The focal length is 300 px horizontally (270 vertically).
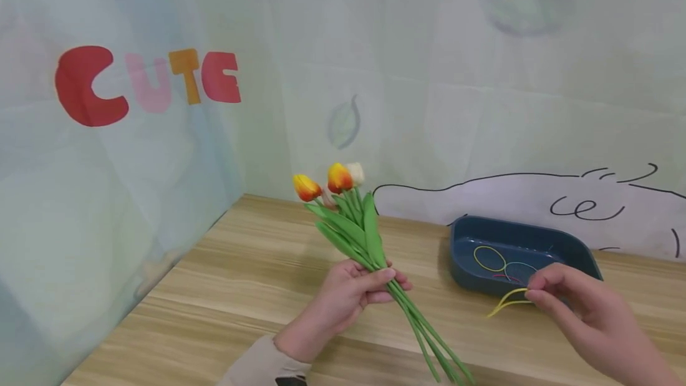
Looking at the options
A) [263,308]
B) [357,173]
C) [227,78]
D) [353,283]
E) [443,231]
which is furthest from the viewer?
[443,231]

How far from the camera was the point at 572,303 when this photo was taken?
11.22 inches

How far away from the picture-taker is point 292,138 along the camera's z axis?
0.621m

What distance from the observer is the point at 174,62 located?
18.74 inches

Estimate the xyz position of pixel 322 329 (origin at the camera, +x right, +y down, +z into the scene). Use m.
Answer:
(-0.021, 0.164, 0.335)

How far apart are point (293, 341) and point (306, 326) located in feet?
0.079

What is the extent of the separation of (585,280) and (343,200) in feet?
0.861

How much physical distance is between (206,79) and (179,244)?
33.0 centimetres

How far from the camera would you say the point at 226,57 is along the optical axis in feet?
1.769

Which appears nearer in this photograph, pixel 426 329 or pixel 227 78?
pixel 426 329

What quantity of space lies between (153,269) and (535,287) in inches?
21.81

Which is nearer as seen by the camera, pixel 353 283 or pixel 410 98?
pixel 353 283

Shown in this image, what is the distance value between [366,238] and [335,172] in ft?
0.324

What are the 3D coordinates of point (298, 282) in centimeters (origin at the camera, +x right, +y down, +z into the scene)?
(-7.5, 17.1, 53.4)

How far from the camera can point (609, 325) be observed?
23.7cm

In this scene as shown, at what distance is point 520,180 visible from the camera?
0.554 meters

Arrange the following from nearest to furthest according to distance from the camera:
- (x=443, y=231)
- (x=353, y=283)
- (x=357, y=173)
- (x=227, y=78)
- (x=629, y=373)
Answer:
(x=629, y=373) < (x=353, y=283) < (x=357, y=173) < (x=227, y=78) < (x=443, y=231)

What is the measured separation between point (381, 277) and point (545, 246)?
1.411ft

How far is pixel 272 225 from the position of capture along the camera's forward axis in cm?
65.7

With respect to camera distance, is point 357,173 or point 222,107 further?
point 222,107

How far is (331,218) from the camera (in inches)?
15.11

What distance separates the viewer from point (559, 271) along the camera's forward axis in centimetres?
26.8

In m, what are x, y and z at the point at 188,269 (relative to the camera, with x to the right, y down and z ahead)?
(-0.269, 0.148, 0.561)
